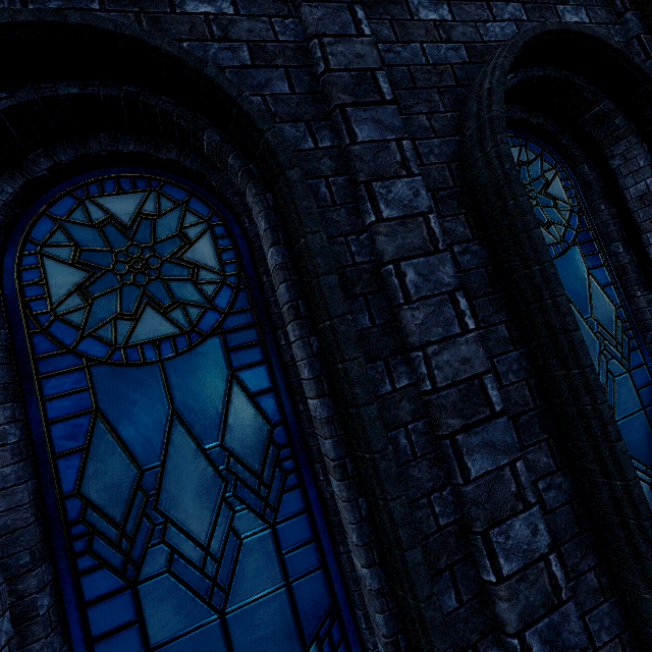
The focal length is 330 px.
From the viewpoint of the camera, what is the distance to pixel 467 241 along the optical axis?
203 cm

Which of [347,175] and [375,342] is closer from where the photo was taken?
[375,342]

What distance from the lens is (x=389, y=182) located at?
1886 mm

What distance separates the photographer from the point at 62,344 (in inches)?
68.6

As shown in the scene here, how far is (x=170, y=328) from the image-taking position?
189cm

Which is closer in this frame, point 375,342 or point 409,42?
point 375,342

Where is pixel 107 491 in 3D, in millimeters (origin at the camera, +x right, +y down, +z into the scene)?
(-1121, 849, 1673)

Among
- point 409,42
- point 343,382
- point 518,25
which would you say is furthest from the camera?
point 518,25

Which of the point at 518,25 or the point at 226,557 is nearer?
the point at 226,557

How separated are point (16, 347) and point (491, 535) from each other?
2613mm

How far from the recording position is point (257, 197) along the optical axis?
1681 millimetres

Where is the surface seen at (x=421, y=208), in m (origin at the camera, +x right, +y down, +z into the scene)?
(0.56, -0.69, 1.91)

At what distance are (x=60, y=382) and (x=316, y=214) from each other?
1586mm

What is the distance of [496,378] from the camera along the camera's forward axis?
1898mm

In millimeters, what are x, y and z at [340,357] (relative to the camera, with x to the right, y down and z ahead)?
(65, 137, 1435)

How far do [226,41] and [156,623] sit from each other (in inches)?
124

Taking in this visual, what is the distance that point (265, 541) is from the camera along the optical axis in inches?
71.2

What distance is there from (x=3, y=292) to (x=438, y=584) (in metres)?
2.68

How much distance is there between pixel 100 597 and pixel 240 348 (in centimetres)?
137

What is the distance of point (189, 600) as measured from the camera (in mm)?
1673

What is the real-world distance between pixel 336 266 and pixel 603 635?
8.10 ft

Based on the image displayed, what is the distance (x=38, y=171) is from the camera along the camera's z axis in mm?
1769

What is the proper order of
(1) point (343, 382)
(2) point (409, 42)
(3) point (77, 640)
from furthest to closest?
(2) point (409, 42) → (3) point (77, 640) → (1) point (343, 382)
